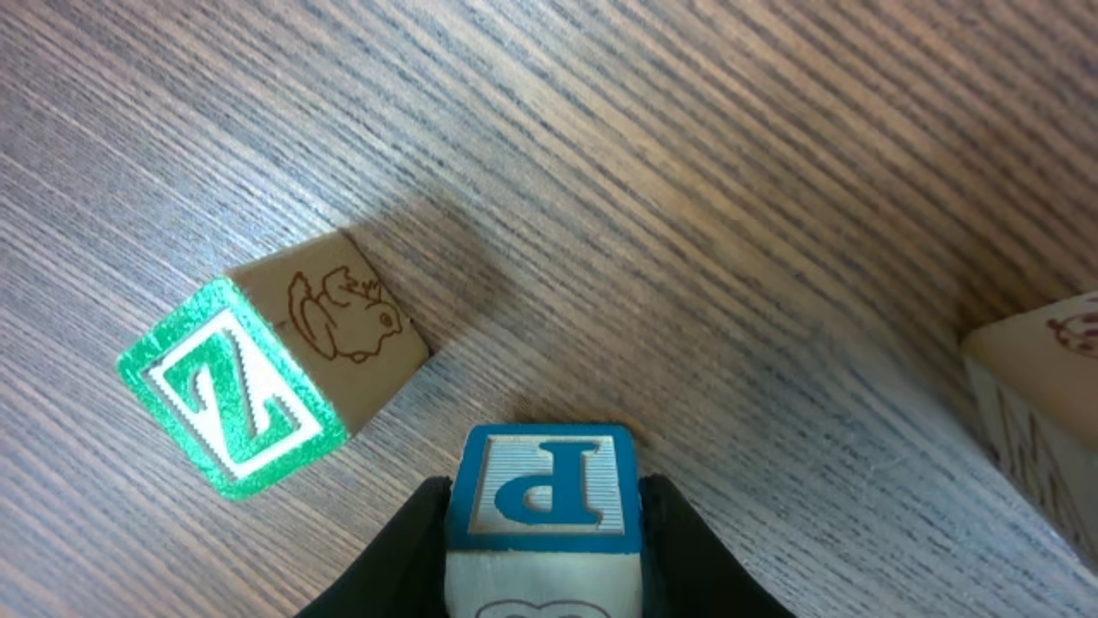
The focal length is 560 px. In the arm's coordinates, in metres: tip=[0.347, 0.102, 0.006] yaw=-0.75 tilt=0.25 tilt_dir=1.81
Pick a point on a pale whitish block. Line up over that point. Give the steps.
Pale whitish block: pixel (551, 565)
Going straight down, the gripper lands at: (544, 507)
Offset right in the image: about 0.006 m
Offset up in the image: about 0.007 m (measured in the arm's xy plane; from this camera angle, the point appears below the landing spot)
Image right, in the arm's axes = (cos(yaw), sin(yaw)) = (cos(-0.75), sin(-0.75)) = (0.732, -0.682)
Image up, in the arm's axes = (-sin(yaw), cos(yaw)) = (0.682, 0.732)
Move = offset right * image right + offset up * image up = 0.006 * (0.732, -0.682) + 0.007 * (0.682, 0.732) = (0.009, 0.001) m
Goal = tip + move = (0.347, 0.102) + (0.009, 0.001) = (0.356, 0.103) m
Length of the move = sqrt(0.009^2 + 0.001^2) = 0.009 m
Lined up before the move (within 0.02 m)? 0.009 < 0.02, so yes
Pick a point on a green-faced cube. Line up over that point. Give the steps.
Green-faced cube: pixel (277, 361)
Going straight down, the gripper lands at: (544, 507)
Offset right in the image: about -0.035 m
Offset up in the image: about 0.030 m
Image right, in the arm's axes = (cos(yaw), sin(yaw)) = (cos(-0.75), sin(-0.75)) = (0.732, -0.682)
Image up, in the arm's axes = (-sin(yaw), cos(yaw)) = (0.682, 0.732)
Move = offset right * image right + offset up * image up = -0.035 * (0.732, -0.682) + 0.030 * (0.682, 0.732) = (-0.005, 0.046) m
Goal = tip + move = (0.347, 0.102) + (-0.005, 0.046) = (0.342, 0.148) m
Length of the move = sqrt((-0.005)^2 + 0.046^2) = 0.046 m
Lined up before the move (within 0.02 m)? 0.046 >= 0.02, so no
